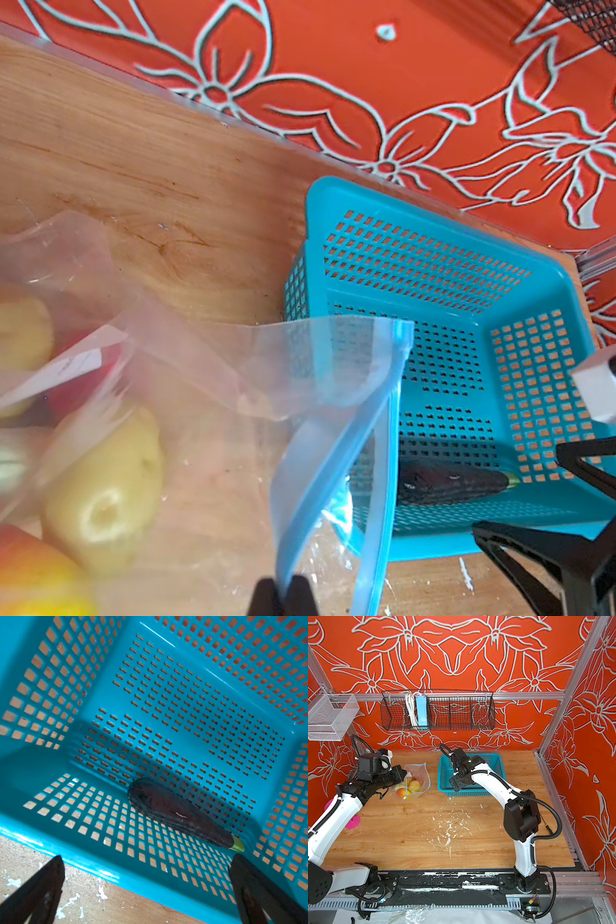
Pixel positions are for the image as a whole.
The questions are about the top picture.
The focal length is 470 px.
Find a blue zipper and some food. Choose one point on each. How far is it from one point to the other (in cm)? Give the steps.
Blue zipper: at (329, 481), depth ≈ 10.5 cm
Food: at (105, 497), depth ≈ 22.9 cm
Difference across the image ≈ 10.5 cm
Depth difference = 22.9 − 10.5 = 12.4 cm
Straight-line distance = √(difference across the image² + depth difference²) = √(10.5² + 12.4²) = 16.2 cm
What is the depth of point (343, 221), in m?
0.40
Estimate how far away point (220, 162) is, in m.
0.46
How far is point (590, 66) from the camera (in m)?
0.48
